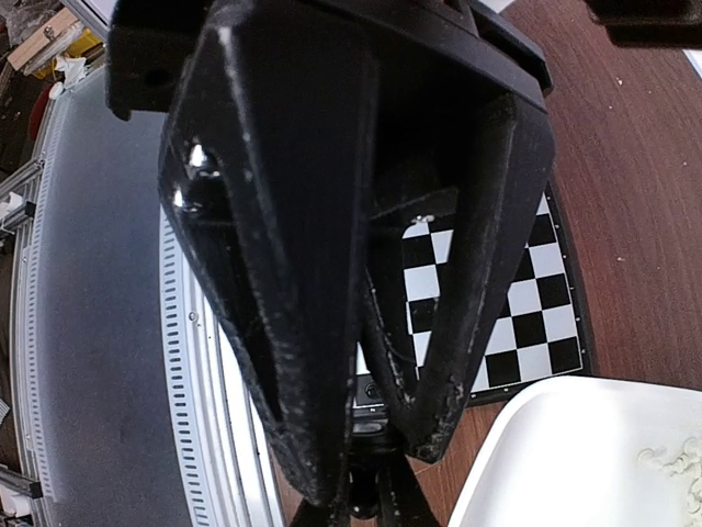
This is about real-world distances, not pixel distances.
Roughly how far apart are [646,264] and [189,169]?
1.428 ft

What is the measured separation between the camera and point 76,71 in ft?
2.047

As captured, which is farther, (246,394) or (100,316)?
(100,316)

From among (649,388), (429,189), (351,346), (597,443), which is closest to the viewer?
(351,346)

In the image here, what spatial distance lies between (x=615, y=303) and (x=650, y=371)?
0.086 metres

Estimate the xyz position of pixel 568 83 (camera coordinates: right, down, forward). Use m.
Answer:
(0.271, -0.226, 0.387)

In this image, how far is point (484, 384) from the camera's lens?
1.048 ft

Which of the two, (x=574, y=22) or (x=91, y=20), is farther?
(x=91, y=20)

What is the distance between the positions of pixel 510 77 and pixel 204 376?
1.392ft

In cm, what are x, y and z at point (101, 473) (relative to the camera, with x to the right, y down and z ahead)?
(-37.1, 30.9, 39.2)

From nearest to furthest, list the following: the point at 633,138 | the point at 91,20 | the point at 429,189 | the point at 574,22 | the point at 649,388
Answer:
the point at 429,189 → the point at 649,388 → the point at 633,138 → the point at 574,22 → the point at 91,20

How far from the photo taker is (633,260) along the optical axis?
0.325 meters

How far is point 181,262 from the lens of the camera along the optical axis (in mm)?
433

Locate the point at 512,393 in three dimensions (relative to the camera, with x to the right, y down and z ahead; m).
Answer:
(0.146, 0.123, 0.312)

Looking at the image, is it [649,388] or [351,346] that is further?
[649,388]

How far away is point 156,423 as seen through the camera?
0.392 meters

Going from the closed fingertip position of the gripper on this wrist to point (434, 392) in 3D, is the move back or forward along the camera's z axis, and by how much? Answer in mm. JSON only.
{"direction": "back", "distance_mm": 23}

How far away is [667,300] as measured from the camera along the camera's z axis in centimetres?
30.5

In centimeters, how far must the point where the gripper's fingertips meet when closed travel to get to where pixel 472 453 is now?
28.6

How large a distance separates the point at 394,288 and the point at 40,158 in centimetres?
89.4

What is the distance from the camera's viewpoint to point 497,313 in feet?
0.224

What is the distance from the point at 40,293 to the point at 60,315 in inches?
3.67

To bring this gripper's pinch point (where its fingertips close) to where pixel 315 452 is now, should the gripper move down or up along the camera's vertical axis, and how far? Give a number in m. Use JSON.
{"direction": "up", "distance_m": 0.023}

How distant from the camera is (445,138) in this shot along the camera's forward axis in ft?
0.234

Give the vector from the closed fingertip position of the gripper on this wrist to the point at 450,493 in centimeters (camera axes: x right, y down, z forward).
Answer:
(9.2, 17.6, 22.1)

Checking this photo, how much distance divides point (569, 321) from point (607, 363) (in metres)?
0.068

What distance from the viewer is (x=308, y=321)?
0.048 metres
